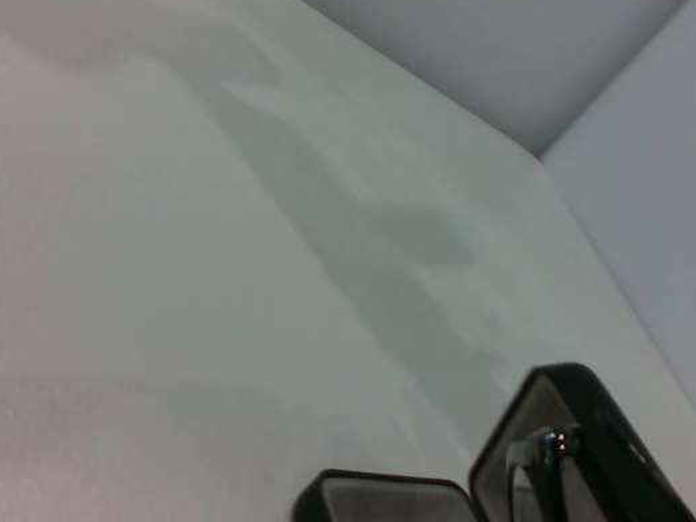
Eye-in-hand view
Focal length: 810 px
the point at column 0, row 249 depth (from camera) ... 0.204 m
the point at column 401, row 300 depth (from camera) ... 0.320 m
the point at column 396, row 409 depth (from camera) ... 0.265 m
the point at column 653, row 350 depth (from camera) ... 0.475 m
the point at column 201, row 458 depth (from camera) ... 0.196 m
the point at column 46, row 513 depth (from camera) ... 0.162 m
